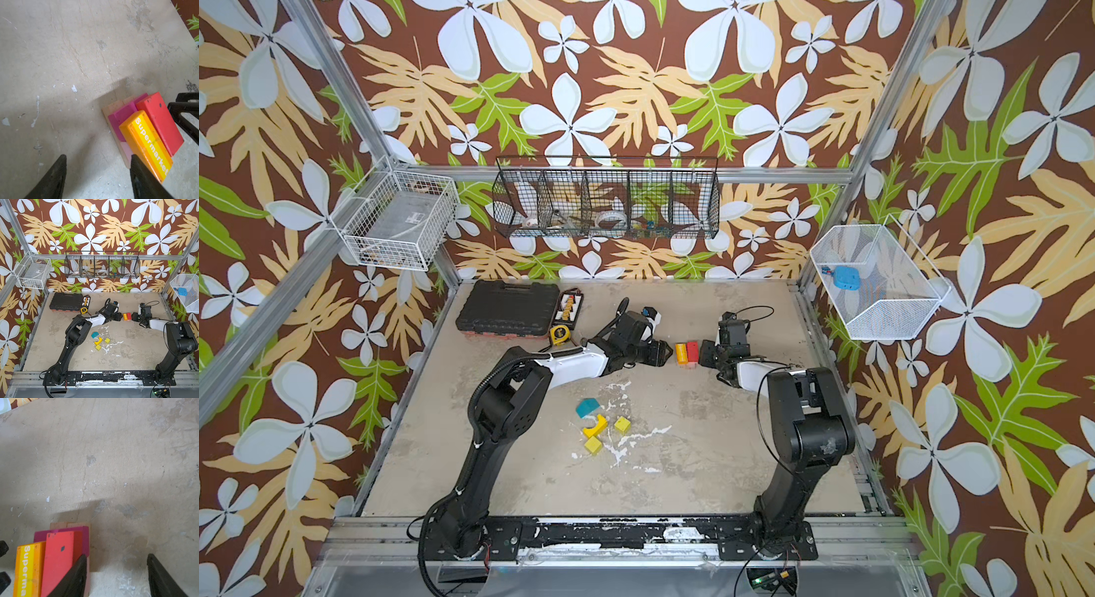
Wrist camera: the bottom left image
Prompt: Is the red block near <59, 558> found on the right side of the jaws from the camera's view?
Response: No.

